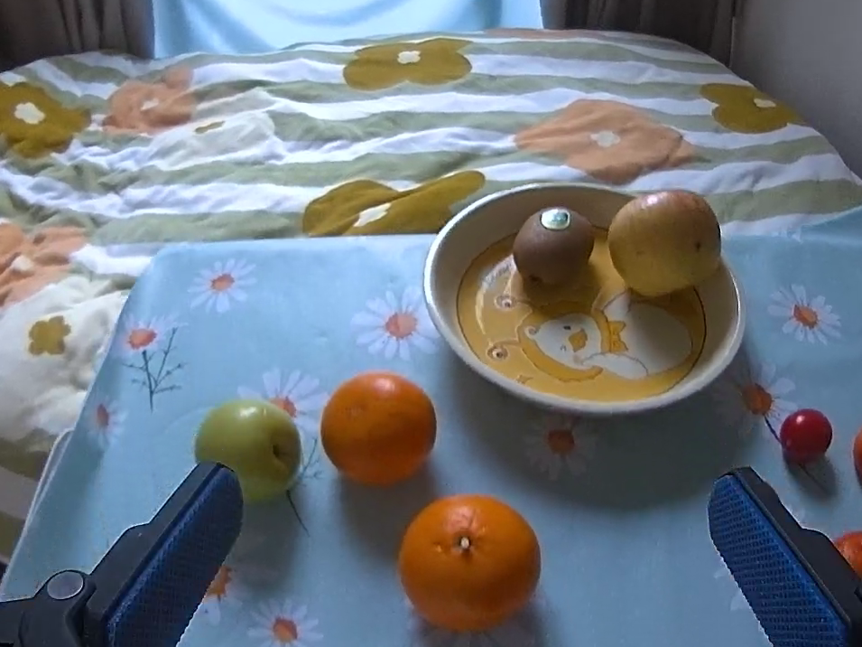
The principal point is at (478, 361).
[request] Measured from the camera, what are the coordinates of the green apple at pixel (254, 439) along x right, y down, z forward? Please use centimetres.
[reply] [-10.5, 6.1, 23.9]
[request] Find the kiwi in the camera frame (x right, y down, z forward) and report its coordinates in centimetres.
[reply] [4.4, -3.5, 34.4]
